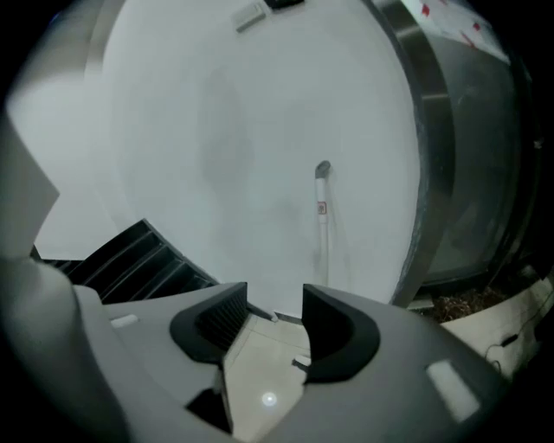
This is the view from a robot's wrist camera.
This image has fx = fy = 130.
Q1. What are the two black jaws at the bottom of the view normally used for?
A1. They're for grasping and holding objects.

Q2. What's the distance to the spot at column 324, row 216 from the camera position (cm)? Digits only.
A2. 31.1

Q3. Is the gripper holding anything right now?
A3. No, there's nothing visible between the jaws.

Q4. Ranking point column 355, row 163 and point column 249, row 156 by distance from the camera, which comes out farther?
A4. point column 249, row 156

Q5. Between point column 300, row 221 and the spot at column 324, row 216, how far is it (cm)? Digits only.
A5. 7.2

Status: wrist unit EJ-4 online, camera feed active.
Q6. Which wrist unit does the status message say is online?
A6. The wrist unit online is EJ-4.

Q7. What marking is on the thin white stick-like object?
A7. It has a small reddish mark partway along it.

